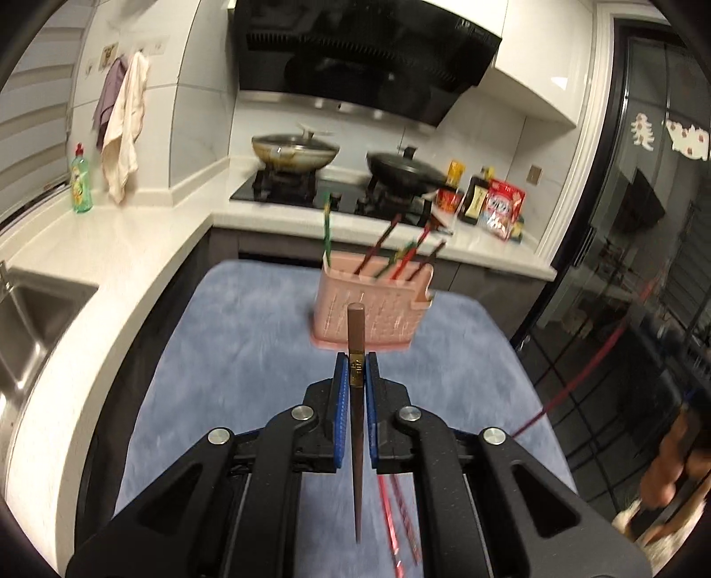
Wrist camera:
Q1. Estimate the depth separation of pixel x=335, y=234 relative to pixel x=207, y=327.
(a) 519mm (b) 801mm (c) 337mm
A1. c

Q2. What distance is the blue mat @ x=249, y=347 from the camera at?
(a) 224mm (b) 404mm (c) 1306mm (d) 726mm
A2. b

Q3. What's the distance from my viewpoint to pixel x=450, y=379?
(a) 935mm (b) 452mm
A3. b

Q4. I'd like the distance from the camera to pixel x=462, y=168.
(a) 1200mm (b) 2571mm (c) 5508mm (d) 560mm
A4. a

